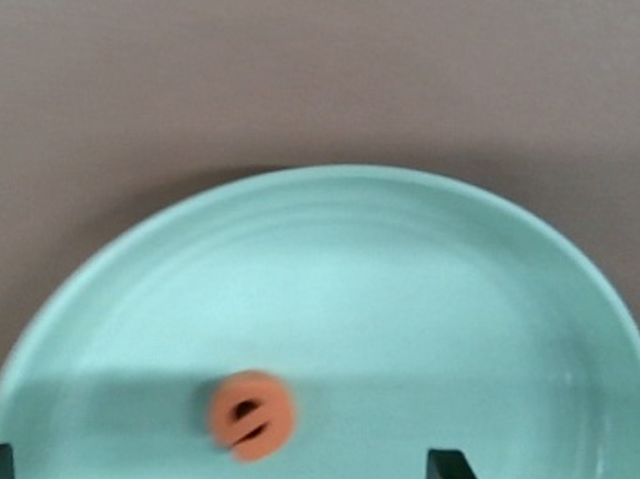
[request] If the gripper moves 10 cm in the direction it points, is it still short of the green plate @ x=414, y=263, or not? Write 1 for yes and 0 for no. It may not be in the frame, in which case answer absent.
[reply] 0
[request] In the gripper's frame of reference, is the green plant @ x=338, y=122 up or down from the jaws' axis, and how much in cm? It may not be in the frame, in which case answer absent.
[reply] absent
